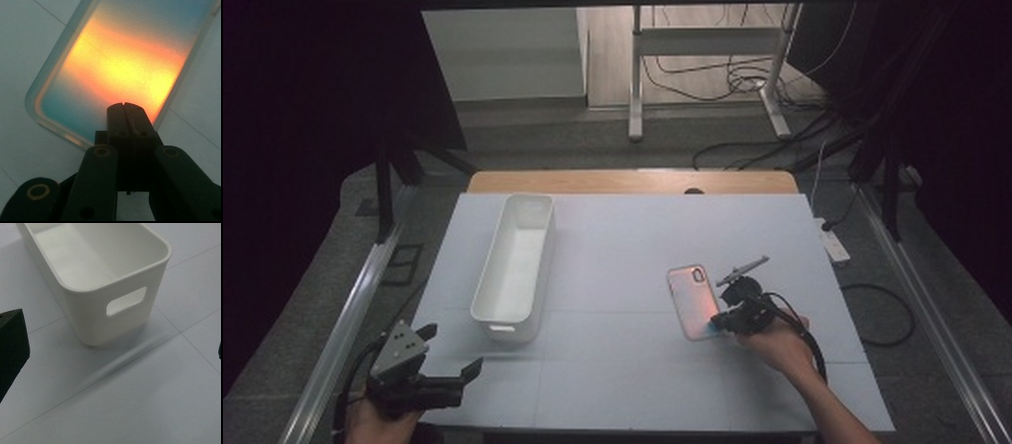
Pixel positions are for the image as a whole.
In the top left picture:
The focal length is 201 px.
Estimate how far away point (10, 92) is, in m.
0.128
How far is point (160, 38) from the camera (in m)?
0.120
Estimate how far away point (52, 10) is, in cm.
13.3
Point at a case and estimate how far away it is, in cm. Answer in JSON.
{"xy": [118, 64], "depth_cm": 12.1}
